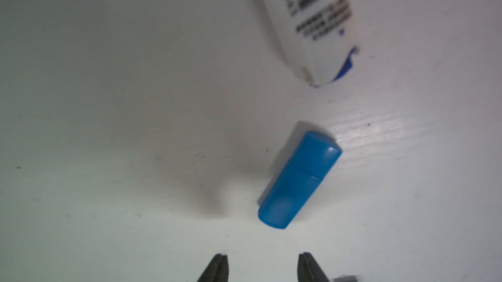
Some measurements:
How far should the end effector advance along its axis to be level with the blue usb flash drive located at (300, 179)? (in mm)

10 millimeters

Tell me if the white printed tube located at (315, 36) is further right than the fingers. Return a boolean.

true

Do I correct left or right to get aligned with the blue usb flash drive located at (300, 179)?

right

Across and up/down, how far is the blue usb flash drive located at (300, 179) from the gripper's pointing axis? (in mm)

right by 16 millimeters / up by 39 millimeters

